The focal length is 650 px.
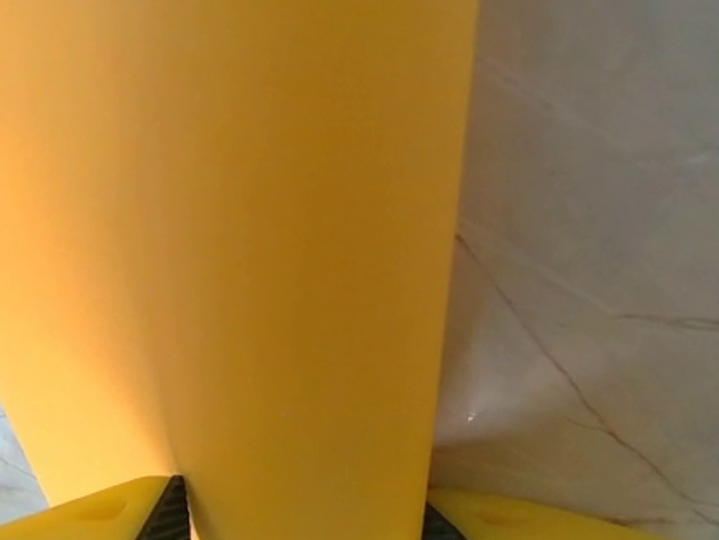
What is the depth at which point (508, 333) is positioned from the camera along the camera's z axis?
0.069 meters

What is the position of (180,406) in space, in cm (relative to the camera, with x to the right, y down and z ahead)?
(-2.6, 2.0, 9.3)

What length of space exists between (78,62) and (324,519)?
6.6cm

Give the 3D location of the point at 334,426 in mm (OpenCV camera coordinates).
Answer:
(-3, 19, 82)

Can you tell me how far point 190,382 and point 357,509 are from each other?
0.028 m

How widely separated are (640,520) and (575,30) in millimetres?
56

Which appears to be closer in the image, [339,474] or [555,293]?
[555,293]

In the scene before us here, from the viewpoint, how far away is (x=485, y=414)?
0.077 meters

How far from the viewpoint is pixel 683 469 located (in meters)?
0.071

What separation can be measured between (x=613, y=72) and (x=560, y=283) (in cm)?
2.0

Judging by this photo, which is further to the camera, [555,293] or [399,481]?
[399,481]

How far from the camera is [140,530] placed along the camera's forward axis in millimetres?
71

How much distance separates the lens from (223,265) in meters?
0.076

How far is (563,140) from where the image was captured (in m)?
0.056

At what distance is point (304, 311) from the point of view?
0.245ft

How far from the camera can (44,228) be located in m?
0.087

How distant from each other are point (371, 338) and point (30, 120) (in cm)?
4.9

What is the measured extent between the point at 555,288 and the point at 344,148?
24mm

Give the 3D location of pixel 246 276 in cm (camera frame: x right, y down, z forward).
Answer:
(-1.3, 0.1, 7.5)

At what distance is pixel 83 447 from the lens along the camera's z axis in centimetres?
11.8
